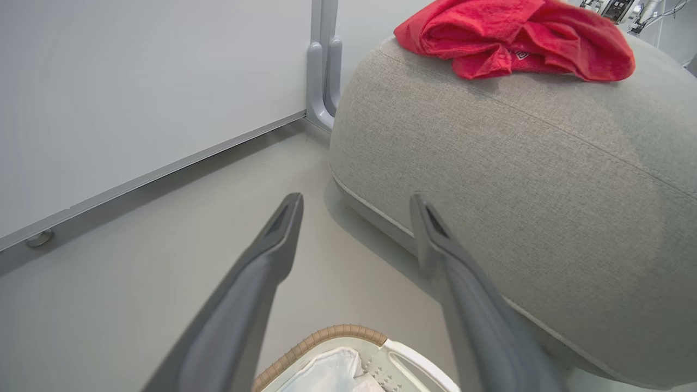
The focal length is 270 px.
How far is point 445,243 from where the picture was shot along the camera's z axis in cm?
8.3

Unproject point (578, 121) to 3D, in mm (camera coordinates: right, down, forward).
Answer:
(224, -64, 251)

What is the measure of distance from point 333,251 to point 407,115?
0.281 m

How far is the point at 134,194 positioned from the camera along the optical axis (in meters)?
0.506

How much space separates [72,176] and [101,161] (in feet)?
0.133

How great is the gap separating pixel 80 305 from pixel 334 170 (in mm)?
422

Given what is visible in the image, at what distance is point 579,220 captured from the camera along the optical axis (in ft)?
0.816

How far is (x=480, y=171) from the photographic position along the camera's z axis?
0.287 m

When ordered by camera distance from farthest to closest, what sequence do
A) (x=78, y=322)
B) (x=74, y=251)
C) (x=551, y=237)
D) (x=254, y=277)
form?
(x=74, y=251)
(x=78, y=322)
(x=551, y=237)
(x=254, y=277)

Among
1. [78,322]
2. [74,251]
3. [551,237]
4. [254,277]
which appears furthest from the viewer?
[74,251]

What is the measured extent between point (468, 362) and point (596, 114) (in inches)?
12.26

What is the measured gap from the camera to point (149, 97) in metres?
0.394

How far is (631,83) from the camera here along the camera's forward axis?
0.942 ft

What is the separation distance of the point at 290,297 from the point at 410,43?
397 millimetres

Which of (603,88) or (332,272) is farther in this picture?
(332,272)

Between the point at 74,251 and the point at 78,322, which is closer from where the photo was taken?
the point at 78,322

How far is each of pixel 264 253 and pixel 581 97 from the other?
0.345 m

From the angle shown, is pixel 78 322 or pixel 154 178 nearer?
pixel 78 322

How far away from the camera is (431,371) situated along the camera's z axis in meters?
0.235

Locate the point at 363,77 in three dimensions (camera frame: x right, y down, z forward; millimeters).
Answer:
(20, -148, 355)

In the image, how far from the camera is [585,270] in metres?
0.261

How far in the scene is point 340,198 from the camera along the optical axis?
57.9 cm

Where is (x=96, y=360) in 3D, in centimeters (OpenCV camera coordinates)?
(-32.4, 22.4, 31.5)
